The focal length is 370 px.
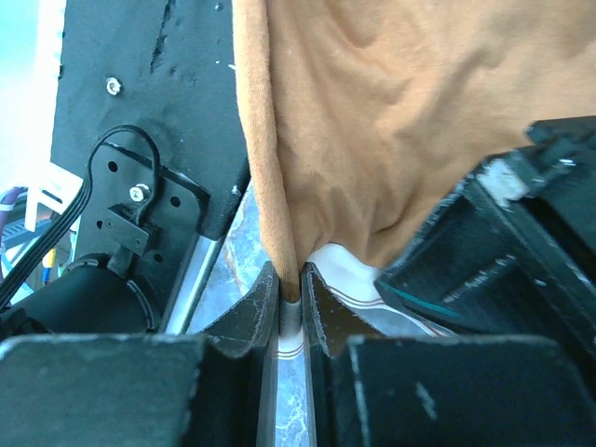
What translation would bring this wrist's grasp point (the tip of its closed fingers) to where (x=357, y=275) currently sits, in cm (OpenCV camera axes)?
(2.9, 0.2, 1.5)

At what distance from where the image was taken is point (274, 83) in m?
0.139

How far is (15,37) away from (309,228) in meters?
0.188

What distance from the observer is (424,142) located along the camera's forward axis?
15.0 centimetres

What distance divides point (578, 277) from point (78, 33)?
22.4cm

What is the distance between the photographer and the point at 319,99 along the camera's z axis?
14.3cm

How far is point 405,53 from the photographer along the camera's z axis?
144 mm

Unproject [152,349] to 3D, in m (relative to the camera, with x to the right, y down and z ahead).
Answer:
(-0.014, 0.012, 0.034)

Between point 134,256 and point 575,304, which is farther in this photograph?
point 134,256

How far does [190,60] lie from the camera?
6.73 inches

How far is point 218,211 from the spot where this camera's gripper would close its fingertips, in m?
0.071

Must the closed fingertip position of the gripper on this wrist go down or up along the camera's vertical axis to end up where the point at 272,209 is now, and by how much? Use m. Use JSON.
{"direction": "up", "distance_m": 0.026}

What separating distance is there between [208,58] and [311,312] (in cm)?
13.2

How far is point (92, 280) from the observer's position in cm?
20.6

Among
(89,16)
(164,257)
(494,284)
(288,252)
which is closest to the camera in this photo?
(494,284)

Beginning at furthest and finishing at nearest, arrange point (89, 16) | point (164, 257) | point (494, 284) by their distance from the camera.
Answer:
point (164, 257)
point (89, 16)
point (494, 284)

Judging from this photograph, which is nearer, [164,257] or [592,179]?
[592,179]

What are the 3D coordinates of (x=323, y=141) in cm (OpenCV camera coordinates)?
(1.1, -3.2, 14.1)

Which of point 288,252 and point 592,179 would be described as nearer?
point 592,179

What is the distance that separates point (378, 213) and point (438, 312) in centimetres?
4.9

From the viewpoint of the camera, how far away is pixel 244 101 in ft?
0.433

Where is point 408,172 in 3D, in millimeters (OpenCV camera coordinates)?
(47, -22, 154)

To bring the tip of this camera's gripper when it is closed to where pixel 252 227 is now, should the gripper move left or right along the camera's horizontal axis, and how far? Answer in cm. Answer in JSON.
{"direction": "left", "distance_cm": 2.2}

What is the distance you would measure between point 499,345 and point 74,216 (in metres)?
0.203

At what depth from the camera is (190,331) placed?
0.793 ft

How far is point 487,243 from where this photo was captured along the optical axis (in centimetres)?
10.4

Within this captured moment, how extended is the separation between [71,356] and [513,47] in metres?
0.163
